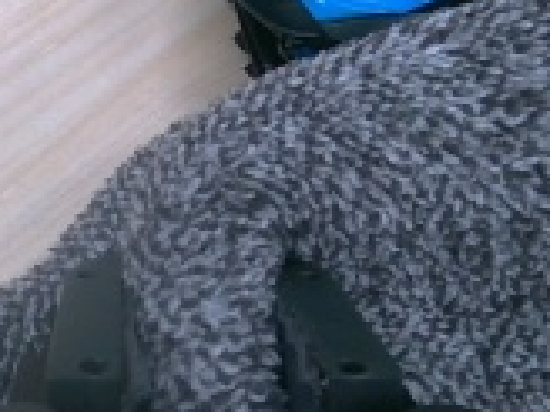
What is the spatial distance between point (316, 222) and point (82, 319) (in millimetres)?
30

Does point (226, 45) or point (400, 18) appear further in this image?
point (226, 45)

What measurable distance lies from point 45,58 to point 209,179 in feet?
0.297

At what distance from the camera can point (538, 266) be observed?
89 mm

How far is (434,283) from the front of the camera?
0.091 metres

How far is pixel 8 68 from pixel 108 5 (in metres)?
0.029

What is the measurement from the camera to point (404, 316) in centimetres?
9.1

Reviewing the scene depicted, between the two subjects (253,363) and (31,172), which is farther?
(31,172)

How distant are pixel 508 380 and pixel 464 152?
0.027 meters

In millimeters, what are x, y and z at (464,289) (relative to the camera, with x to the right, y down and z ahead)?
(21, 10, 91)

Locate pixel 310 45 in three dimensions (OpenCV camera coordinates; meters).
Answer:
(0.005, -0.028, 0.137)

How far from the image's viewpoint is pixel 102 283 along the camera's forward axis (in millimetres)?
87

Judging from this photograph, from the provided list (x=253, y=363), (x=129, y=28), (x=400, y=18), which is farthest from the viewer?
(x=129, y=28)

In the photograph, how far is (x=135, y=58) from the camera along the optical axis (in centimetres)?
16.7

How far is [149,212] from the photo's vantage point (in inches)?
3.70

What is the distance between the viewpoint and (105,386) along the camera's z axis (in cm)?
6.7

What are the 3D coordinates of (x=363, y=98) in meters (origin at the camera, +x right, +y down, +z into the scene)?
(0.010, -0.013, 0.092)

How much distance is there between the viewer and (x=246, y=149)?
91 millimetres

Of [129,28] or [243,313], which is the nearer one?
[243,313]

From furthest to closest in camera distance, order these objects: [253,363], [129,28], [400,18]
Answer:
[129,28], [400,18], [253,363]

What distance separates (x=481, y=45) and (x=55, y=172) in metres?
0.091

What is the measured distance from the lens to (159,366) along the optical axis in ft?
0.259
